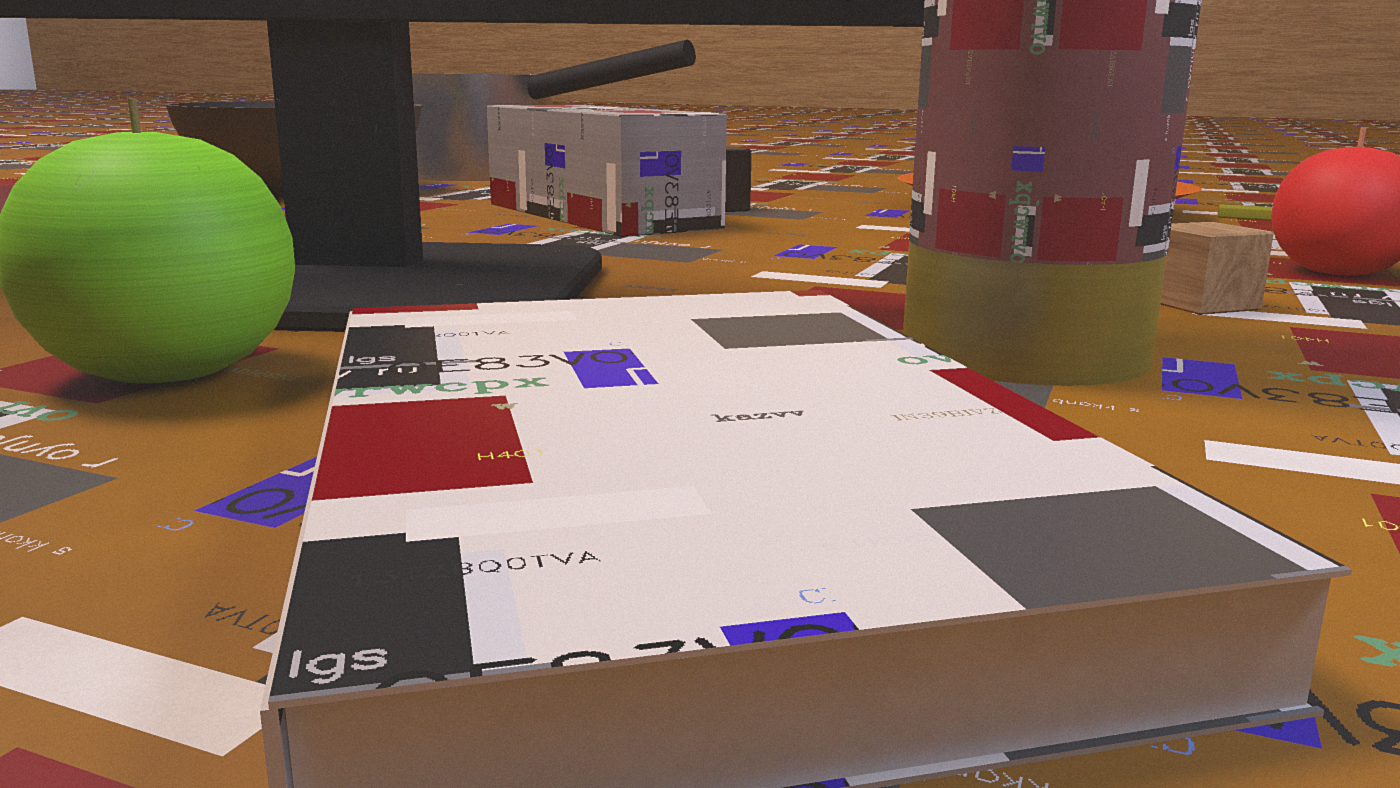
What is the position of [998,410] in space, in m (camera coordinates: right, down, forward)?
(0.067, 0.004, 0.242)

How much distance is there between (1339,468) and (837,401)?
0.141 metres

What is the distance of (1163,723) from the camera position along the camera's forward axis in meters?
0.166

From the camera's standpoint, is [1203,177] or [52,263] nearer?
[52,263]

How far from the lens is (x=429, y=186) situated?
951 millimetres

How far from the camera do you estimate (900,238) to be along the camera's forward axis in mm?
677

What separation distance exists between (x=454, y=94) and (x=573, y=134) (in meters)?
0.327

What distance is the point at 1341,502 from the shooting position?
26.0 cm

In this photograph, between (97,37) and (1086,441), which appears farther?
(97,37)

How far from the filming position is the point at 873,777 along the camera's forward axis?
15.4 cm

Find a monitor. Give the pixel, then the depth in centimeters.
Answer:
(373,137), 48.3 centimeters

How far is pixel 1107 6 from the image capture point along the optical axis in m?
0.322

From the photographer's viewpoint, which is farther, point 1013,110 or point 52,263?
point 1013,110

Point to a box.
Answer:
(610, 166)

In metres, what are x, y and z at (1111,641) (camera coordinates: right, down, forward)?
(0.060, 0.036, 0.159)

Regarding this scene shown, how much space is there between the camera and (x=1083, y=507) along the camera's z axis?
187mm

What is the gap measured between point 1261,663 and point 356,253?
0.425 meters

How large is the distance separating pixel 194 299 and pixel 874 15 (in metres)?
0.287

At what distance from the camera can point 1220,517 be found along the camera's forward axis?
18.4cm
